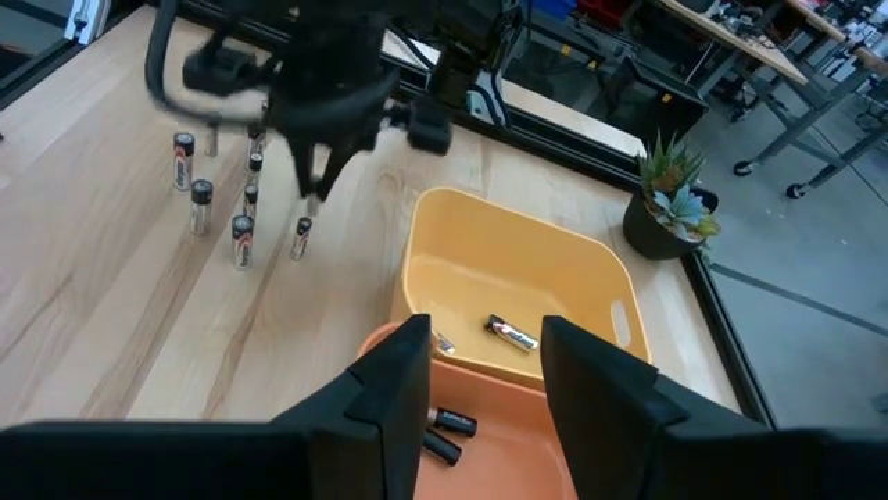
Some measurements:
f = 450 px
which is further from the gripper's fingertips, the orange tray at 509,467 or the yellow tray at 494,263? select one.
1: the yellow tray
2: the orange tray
1: the yellow tray
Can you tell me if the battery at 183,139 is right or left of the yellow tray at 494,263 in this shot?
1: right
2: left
2: left
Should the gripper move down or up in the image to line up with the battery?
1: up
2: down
1: up
